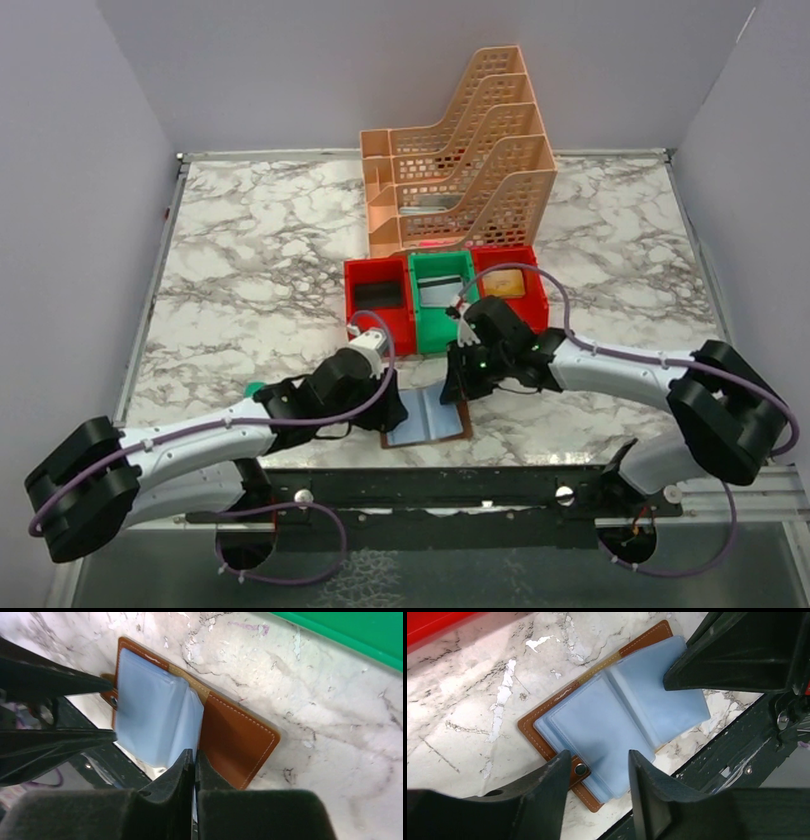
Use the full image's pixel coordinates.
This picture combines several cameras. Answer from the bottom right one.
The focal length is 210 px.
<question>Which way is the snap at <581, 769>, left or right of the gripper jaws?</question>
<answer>left</answer>
